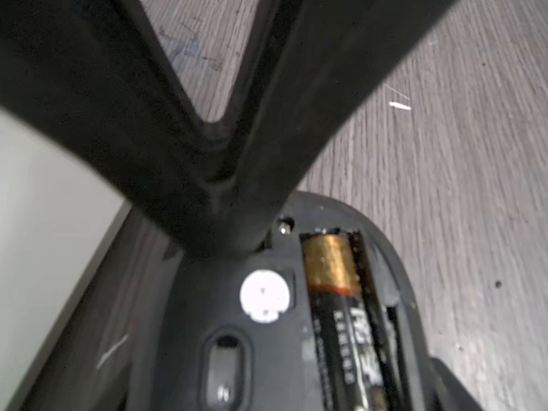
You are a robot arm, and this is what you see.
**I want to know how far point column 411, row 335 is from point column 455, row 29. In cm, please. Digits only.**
15.6

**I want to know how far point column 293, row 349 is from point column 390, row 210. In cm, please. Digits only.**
6.9

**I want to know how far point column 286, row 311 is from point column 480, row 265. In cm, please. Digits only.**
7.3

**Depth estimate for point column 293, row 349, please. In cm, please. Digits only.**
7.8

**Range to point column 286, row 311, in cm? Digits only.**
8.1

